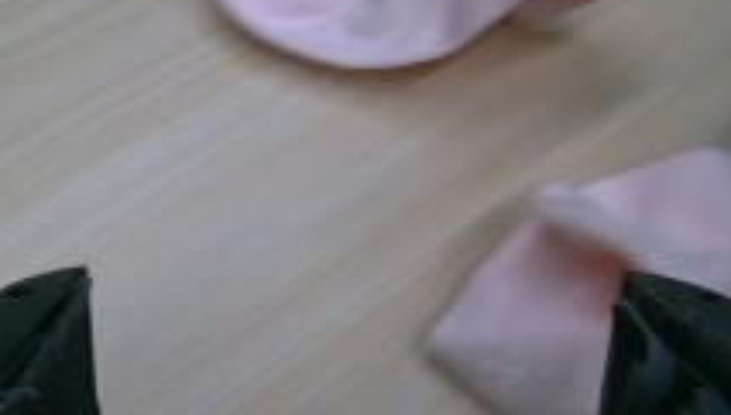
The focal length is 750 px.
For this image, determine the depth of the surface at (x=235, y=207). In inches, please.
~7.7 in
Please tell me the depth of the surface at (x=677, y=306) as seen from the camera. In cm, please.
~9.2 cm
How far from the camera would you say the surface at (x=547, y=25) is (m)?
~0.257 m
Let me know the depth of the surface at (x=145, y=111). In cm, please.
~20.6 cm
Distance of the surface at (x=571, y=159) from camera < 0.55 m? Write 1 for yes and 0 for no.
1
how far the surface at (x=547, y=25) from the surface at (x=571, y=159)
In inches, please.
~2.1 in
